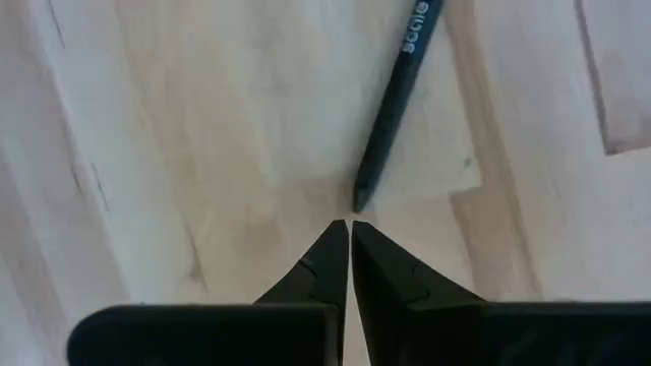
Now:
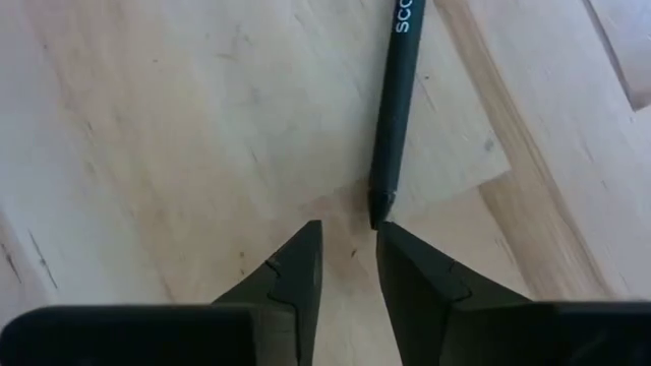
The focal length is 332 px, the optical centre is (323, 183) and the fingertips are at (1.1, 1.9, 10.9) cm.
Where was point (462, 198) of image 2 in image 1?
[433, 201]
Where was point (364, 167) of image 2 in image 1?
[357, 156]
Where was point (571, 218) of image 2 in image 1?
[524, 235]
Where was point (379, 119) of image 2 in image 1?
[376, 121]
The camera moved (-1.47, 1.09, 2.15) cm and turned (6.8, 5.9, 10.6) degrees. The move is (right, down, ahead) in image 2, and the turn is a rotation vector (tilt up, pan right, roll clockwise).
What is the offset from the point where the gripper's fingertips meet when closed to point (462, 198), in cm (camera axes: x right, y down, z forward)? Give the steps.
Same point in image 1: (433, 201)
Lens distortion: small
Corrected for the turn = (433, 201) rotated by (-6.8, -5.9, -10.6) degrees = (402, 222)
Disparity in x = 402 - 462 = -60 px
Pixels from centre = 402 - 323 = 79 px
Depth = (focal length · move right - pixels from centre · move ahead) / disparity = (332 · (-1.47) - 79 · 2.15) / (-60) = (-488.04 - 169.85) / (-60) = -657.89 / (-60) = 11.0 cm
Right of the camera = (x - centre x) · depth / focal length = (462 - 323) · 11.0 / 332 = 4.6 cm
Down from the camera = (y - centre y) · depth / focal length = (198 - 183) · 11.0 / 332 = 0.5 cm
Offset = (right, down, depth) - fingertips = (4.6, 0.5, 11.0) - (1.1, 1.9, 10.9) = (3.5, -1.4, 0.1) cm
Would the fingertips close on that exact spot? maybe
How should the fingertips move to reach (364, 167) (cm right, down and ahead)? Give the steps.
Same point in image 1: (357, 156)
Lens distortion: small
Corrected for the turn = (357, 156) rotated by (-6.8, -5.9, -10.6) degrees = (321, 193)
Disparity in x = 321 - 364 = -43 px
Pixels from centre = 321 - 323 = -2 px
Depth = (focal length · move right - pixels from centre · move ahead) / disparity = (332 · (-1.47) - (-2) · 2.15) / (-43) = (-488.04 - (-4.3)) / (-43) = -483.74 / (-43) = 11.2 cm
Right of the camera = (x - centre x) · depth / focal length = (364 - 323) · 11.2 / 332 = 1.4 cm
Down from the camera = (y - centre y) · depth / focal length = (167 - 183) · 11.2 / 332 = -0.5 cm
Offset = (right, down, depth) - fingertips = (1.4, -0.5, 11.2) - (1.1, 1.9, 10.9) = (0.3, -2.4, 0.3) cm
Would the fingertips close on that exact spot? no
